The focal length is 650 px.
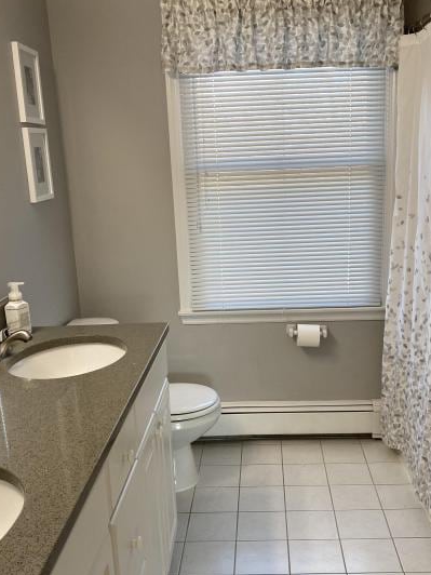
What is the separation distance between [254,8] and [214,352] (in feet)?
5.35

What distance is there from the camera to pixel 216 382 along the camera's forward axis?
3.37 meters

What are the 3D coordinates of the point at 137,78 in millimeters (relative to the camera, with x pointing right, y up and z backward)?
(-361, 971, -3091)

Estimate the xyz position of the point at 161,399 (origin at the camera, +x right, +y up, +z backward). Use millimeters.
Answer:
(-191, -397, -2293)

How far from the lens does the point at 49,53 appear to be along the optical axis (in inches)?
120

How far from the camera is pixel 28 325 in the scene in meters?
2.32

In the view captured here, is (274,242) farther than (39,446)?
Yes

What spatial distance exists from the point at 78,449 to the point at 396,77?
2.33 m

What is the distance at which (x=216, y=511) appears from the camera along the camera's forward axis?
2789mm

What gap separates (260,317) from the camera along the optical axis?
3.28 meters

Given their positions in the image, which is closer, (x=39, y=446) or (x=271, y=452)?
(x=39, y=446)

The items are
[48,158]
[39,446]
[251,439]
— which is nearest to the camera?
[39,446]

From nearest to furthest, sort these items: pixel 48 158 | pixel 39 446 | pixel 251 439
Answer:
pixel 39 446 < pixel 48 158 < pixel 251 439

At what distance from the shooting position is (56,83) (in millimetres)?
3105

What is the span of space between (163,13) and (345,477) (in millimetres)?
2269

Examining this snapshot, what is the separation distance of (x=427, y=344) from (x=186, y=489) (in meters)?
1.24

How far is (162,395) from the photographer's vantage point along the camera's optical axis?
2319 mm

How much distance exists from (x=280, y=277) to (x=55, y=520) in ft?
7.36

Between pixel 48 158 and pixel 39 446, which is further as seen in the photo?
pixel 48 158

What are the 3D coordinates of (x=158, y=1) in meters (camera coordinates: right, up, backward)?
(-0.26, 1.29, -3.01)

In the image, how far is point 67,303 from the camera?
3.11 meters

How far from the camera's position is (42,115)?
2.83m

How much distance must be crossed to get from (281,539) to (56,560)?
5.44ft
